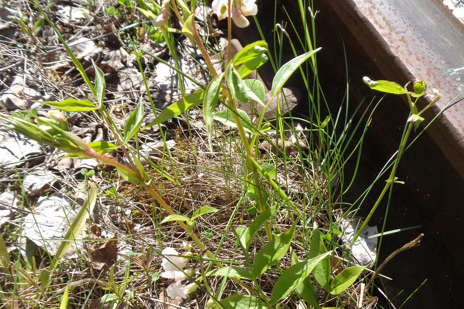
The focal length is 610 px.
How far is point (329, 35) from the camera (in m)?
0.552
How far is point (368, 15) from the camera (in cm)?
47.1
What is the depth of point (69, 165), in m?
0.590
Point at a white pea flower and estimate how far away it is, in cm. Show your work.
Pixel: (236, 8)
Endpoints: (211, 6), (256, 9)
Size in pixels = √((256 − 211)² + (9 − 6)²) = 45 px
Physical size ≈ 2.9 cm
Depth = focal length × physical size / size in pixels = 610 × 2.9 / 45 = 39.3 cm
